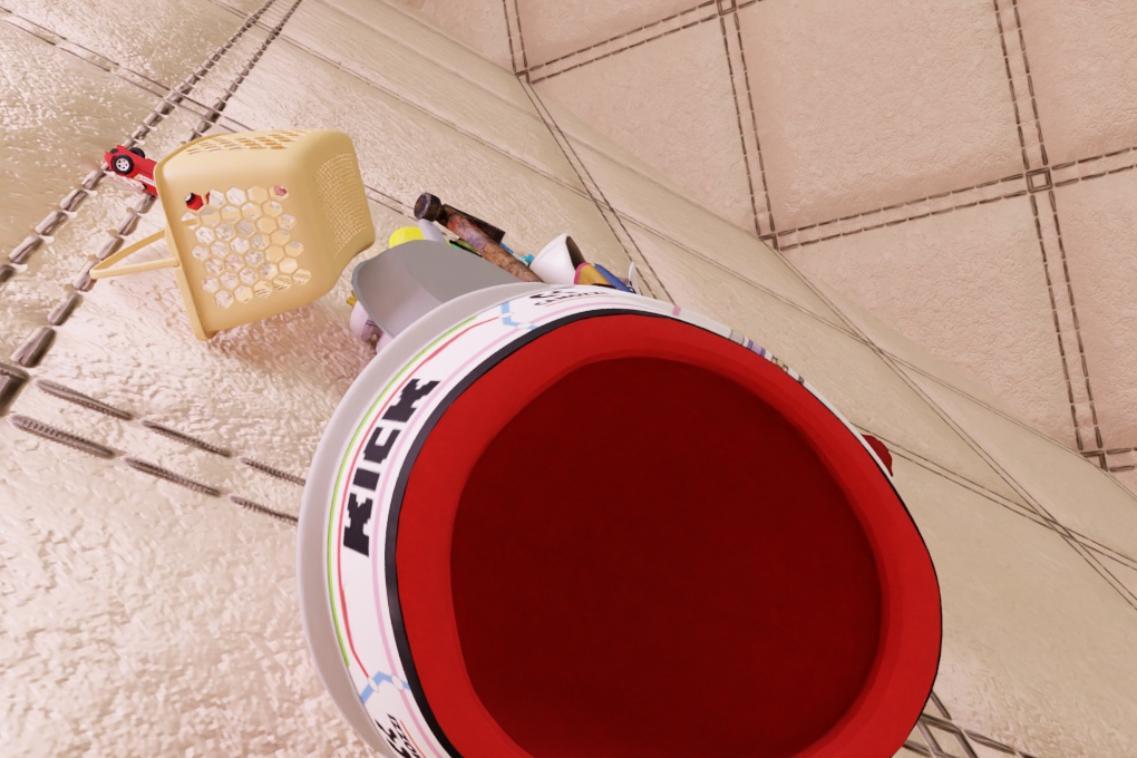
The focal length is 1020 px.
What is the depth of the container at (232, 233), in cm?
75.9
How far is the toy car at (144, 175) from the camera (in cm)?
88.5
